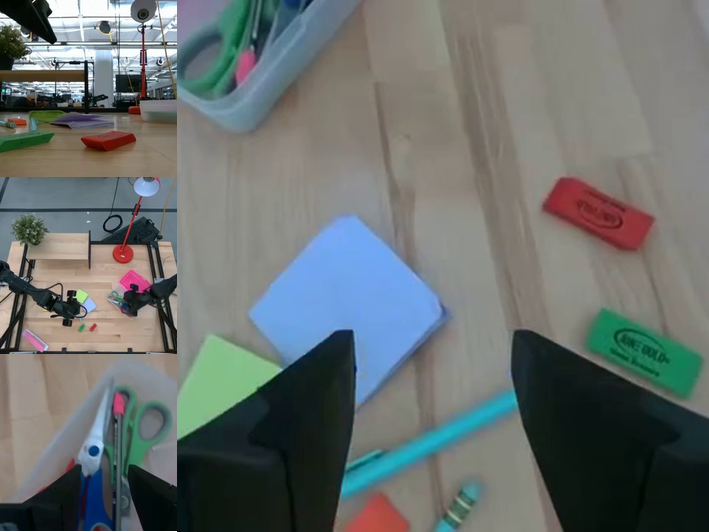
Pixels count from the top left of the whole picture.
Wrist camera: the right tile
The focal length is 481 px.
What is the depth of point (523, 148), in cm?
25.6
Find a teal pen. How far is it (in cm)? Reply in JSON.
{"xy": [433, 436], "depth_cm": 21.5}
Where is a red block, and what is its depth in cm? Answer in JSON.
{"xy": [597, 211], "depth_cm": 23.4}
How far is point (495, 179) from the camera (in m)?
0.253
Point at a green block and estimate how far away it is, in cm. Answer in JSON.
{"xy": [642, 350], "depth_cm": 21.1}
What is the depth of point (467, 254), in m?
0.243
